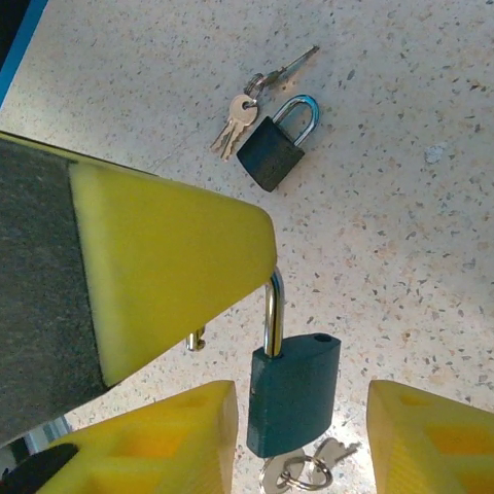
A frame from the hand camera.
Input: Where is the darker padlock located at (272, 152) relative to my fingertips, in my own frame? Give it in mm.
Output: Left 14 millimeters, up 26 millimeters, forward 141 millimeters
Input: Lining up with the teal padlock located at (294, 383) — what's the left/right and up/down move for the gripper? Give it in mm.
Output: Left 2 millimeters, up 7 millimeters
